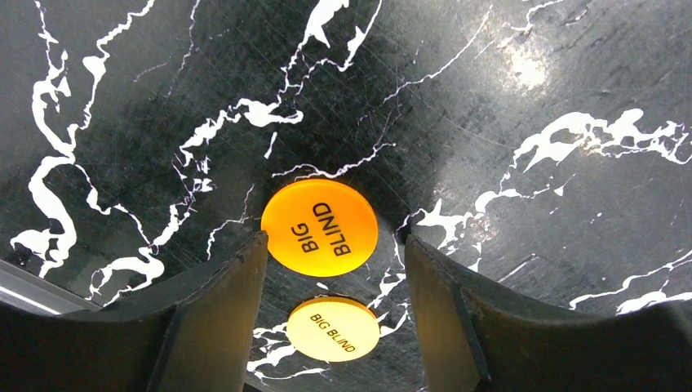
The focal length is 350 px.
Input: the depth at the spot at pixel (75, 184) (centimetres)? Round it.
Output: 14 cm
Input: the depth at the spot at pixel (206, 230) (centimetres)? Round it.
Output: 15 cm
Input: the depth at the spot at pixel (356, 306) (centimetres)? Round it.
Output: 17 cm
